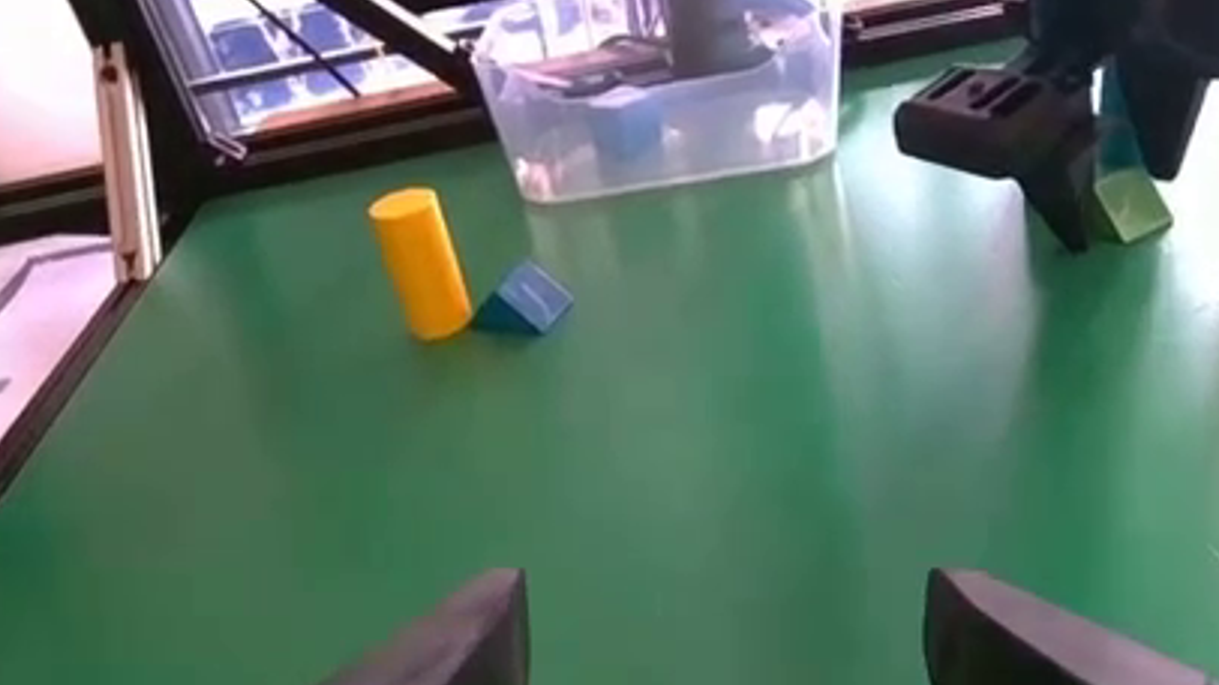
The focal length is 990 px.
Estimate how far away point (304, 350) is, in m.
0.469
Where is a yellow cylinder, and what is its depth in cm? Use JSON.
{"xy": [409, 226], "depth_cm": 42.0}
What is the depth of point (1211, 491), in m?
0.299
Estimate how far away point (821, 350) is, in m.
0.397
